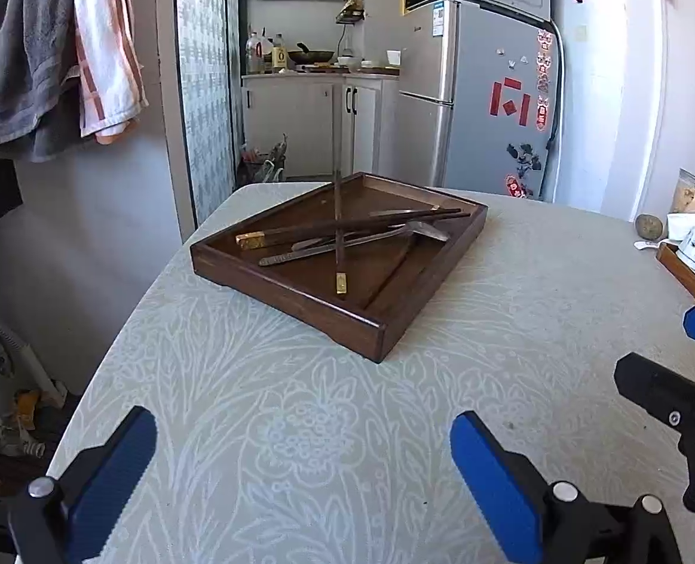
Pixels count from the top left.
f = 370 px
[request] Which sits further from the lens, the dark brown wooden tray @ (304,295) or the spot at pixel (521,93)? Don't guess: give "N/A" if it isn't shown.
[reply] spot at pixel (521,93)
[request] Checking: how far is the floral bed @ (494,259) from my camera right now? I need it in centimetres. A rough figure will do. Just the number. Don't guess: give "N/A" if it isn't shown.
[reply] N/A
